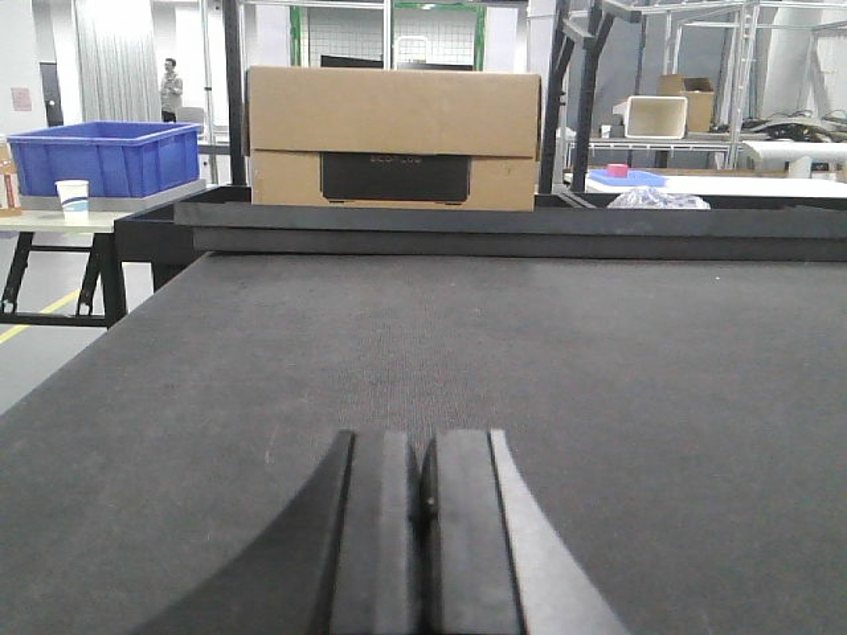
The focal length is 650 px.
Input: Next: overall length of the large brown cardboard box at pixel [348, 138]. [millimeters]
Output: 445
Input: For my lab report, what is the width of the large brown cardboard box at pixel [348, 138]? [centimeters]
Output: 20.4
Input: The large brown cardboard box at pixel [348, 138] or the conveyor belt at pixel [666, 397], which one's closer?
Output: conveyor belt
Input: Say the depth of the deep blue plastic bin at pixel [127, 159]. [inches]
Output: 59.9
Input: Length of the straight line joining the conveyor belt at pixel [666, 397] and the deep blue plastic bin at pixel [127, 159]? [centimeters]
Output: 135.3
